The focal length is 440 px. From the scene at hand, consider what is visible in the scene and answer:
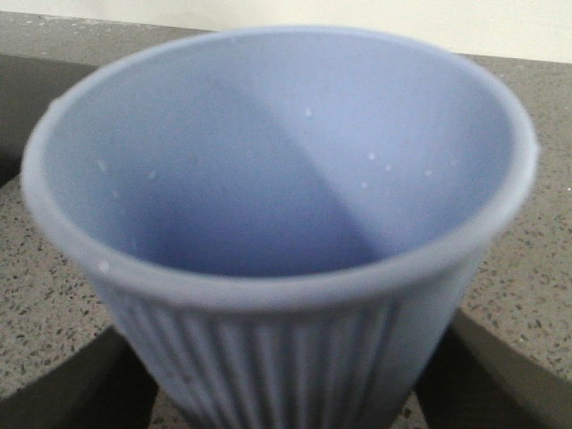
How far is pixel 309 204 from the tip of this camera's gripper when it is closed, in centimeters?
3.4

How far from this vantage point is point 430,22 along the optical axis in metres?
0.325

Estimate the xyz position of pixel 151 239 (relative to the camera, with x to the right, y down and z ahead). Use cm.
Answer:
(-3.3, 0.8, 10.4)

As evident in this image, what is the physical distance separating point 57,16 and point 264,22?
0.237m

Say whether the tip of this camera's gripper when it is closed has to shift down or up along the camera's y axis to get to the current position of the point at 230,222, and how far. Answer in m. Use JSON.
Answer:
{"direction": "up", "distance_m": 0.027}

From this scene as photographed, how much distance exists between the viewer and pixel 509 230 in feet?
0.644

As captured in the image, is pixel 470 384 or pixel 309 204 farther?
pixel 309 204

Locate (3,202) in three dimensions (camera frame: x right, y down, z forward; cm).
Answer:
(-15.2, -0.1, 23.4)

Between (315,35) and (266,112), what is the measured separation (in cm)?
2.2

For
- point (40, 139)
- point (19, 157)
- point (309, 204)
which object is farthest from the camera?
point (19, 157)

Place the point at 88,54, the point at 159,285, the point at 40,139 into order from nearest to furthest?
the point at 159,285 < the point at 40,139 < the point at 88,54

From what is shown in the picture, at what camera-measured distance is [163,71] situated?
0.320 feet

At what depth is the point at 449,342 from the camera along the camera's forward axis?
84mm

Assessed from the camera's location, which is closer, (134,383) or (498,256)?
(134,383)

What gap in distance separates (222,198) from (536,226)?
151 mm

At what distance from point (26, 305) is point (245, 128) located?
0.439 ft

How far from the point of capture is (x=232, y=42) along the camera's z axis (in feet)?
0.339

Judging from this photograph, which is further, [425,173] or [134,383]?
[425,173]

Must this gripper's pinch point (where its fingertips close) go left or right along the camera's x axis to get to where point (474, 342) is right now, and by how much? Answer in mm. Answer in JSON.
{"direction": "right", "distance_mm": 34}

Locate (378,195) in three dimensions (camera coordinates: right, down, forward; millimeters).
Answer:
(23, -3, 114)

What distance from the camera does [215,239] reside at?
0.124 meters

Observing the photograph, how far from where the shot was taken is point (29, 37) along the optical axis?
1.367 feet

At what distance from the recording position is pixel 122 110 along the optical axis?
0.300ft

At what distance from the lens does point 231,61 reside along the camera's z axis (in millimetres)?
105

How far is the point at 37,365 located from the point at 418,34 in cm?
31.8

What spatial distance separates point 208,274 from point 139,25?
1.223ft

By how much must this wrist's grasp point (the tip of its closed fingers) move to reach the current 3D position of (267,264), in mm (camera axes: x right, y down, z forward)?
(-7, -14, 18)
